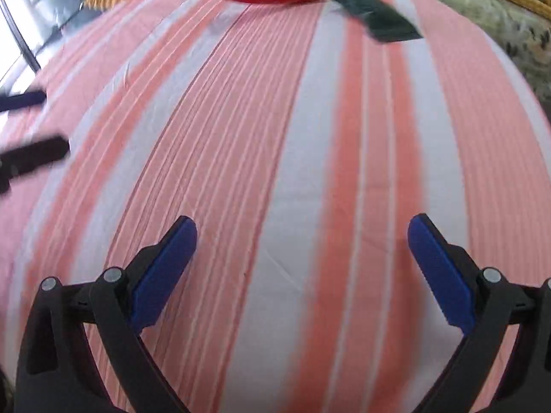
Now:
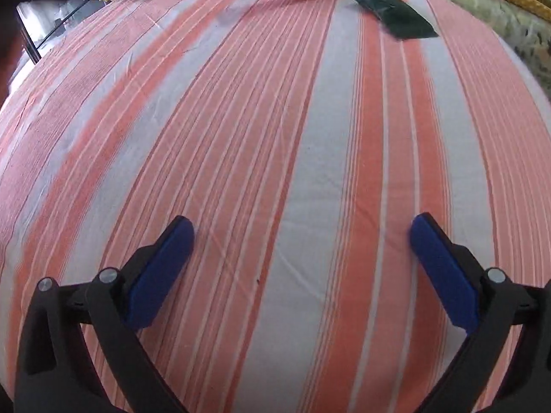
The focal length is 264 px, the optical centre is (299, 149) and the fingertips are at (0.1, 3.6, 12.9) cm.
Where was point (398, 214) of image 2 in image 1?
[375, 213]
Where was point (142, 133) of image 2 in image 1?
[140, 141]
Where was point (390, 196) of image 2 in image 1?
[367, 196]
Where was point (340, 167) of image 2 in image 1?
[320, 169]
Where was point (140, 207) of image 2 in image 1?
[140, 211]
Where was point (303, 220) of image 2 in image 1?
[285, 219]
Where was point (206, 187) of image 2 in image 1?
[198, 190]
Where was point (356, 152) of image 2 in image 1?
[336, 155]
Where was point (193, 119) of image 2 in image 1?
[187, 127]
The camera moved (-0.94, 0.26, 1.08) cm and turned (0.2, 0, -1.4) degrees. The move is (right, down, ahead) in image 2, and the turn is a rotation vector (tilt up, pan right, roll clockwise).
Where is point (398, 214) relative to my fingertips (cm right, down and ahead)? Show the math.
Match in image 1: (375, 213)
Lens distortion: too large to triangulate
Depth ≈ 11.4 cm
Right of the camera ≈ 4.6 cm
Down from the camera ≈ 3.0 cm
From the fingertips = (right, down, depth) − fingertips = (4.6, 3.0, 11.4) − (0.1, 3.6, 12.9) = (4.5, -0.6, -1.5) cm
Would the fingertips close on that exact spot? maybe
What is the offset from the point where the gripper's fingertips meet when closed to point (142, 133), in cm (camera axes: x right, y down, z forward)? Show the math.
Match in image 1: (140, 141)
Lens distortion: too large to triangulate
Depth ≈ 14.7 cm
Right of the camera ≈ -10.1 cm
Down from the camera ≈ -1.0 cm
From the fingertips = (right, down, depth) − fingertips = (-10.1, -1.0, 14.7) − (0.1, 3.6, 12.9) = (-10.2, -4.6, 1.8) cm
Would the fingertips close on that exact spot? no
